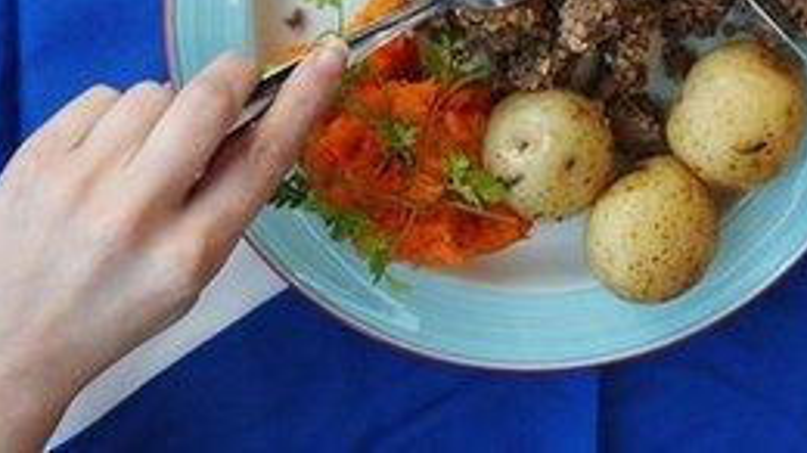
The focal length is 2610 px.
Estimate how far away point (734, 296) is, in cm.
94.9
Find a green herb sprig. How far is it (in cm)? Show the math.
Pixel: (336, 221)
Opposite edges: (280, 181), (392, 280)
Size in the image = √((392 - 280)² + (280 - 181)²) = 149 px
Actual size ≈ 5.3 cm
Distance = focal length · actual size / size in the image = 2610 · 5.3 / 149 = 92.8 cm
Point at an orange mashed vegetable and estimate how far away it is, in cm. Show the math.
Pixel: (408, 153)
Opposite edges: (355, 17), (451, 265)
Size in the image = √((451 - 355)² + (265 - 17)²) = 266 px
Actual size ≈ 9.5 cm
Distance = focal length · actual size / size in the image = 2610 · 9.5 / 266 = 93.2 cm
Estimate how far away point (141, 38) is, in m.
0.967
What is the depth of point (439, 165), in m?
0.928
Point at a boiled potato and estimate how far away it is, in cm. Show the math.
Pixel: (737, 116)
Opposite edges: (703, 178), (774, 57)
Size in the image = √((774 - 703)² + (178 - 57)²) = 140 px
Actual size ≈ 4.9 cm
Distance = focal length · actual size / size in the image = 2610 · 4.9 / 140 = 91.4 cm
